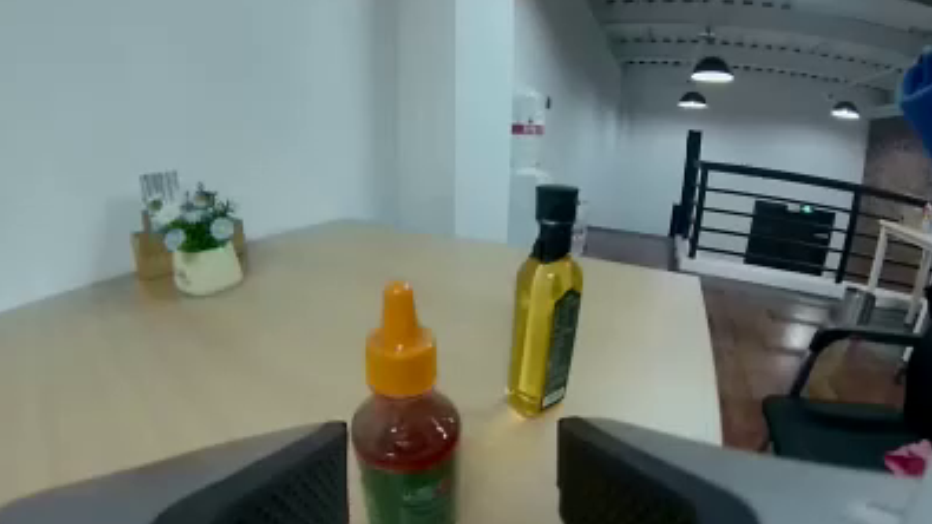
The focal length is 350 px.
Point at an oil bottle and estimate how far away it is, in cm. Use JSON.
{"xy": [543, 305], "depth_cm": 27.0}
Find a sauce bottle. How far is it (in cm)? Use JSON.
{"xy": [409, 437], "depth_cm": 14.4}
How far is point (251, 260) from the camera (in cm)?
70.8
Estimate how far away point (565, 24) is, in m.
2.776
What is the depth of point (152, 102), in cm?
60.2
